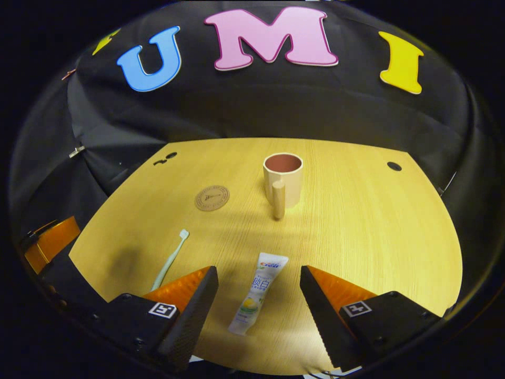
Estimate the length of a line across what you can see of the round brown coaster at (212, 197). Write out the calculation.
Actual size ≈ 9.6 cm
Edges: (195, 204), (229, 191)
Size in pixels = √((229 - 195)² + (204 - 191)²) = 36 px
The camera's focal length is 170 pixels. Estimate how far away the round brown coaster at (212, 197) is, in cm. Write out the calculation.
Distance = focal length × actual size / size in pixels = 170 × 9.6 / 36 = 45.3 cm
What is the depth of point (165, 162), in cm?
65.2
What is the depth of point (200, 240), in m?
0.330
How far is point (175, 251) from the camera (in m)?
0.307
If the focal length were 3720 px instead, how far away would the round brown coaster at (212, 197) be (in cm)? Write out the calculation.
Distance = focal length × actual size / size in pixels = 3720 × 9.6 / 36 = 992.0 cm
